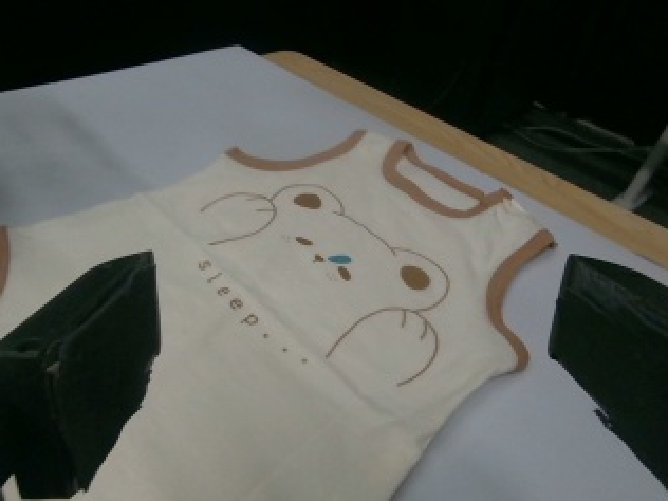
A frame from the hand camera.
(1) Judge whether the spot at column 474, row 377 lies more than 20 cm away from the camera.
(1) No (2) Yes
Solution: (2)
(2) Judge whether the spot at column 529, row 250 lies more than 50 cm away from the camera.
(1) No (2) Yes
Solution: (1)
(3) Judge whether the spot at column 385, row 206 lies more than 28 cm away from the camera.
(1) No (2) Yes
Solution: (2)
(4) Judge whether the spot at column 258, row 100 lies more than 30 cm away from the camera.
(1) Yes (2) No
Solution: (1)
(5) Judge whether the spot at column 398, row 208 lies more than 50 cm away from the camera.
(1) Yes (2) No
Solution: (2)
